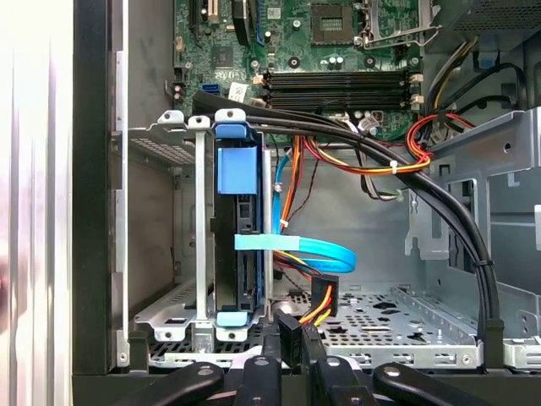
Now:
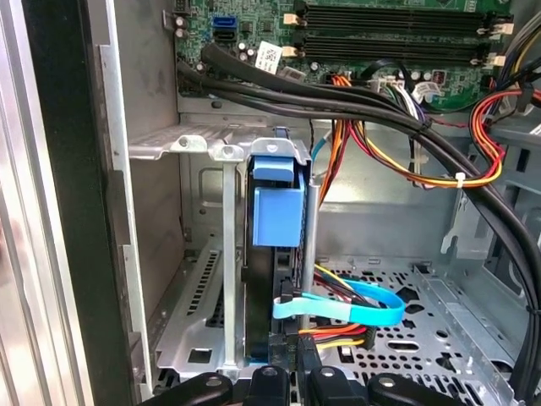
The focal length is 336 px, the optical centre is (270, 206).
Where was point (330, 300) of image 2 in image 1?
[283, 235]
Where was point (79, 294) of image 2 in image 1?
[76, 229]
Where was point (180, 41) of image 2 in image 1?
[177, 103]
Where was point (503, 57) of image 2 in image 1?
[421, 97]
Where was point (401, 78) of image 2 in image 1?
[346, 116]
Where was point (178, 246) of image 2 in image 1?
[168, 266]
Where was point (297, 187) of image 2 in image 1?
[251, 146]
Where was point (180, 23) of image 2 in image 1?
[177, 89]
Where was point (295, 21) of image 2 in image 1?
[261, 82]
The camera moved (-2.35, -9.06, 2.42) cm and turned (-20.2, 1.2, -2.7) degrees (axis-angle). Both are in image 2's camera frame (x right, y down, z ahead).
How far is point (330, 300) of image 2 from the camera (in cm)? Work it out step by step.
Match in image 1: (283, 235)
Lens distortion: small
Without the rotation = (283, 235) rotated by (20.2, -1.2, 2.7) degrees = (278, 115)
Shift in y = 115 - 300 = -185 px
Pixels from centre = 115 - 206 = -91 px
Depth = (focal length * move down - pixels from centre * move ahead) / shift = (336 * (-9.06) - (-91) * 2.42) / (-185) = (-3044.16 - (-220.22)) / (-185) = -2823.94 / (-185) = 15.3 cm
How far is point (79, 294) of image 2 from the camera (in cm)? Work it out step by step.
Match in image 1: (76, 229)
Lens distortion: small
Without the rotation = (76, 229) rotated by (20.2, -1.2, 2.7) degrees = (59, 97)
Shift in y = 97 - 294 = -197 px
Pixels from centre = 97 - 206 = -109 px
Depth = (focal length * move down - pixels from centre * move ahead) / shift = (336 * (-9.06) - (-109) * 2.42) / (-197) = (-3044.16 - (-263.78)) / (-197) = -2780.38 / (-197) = 14.1 cm
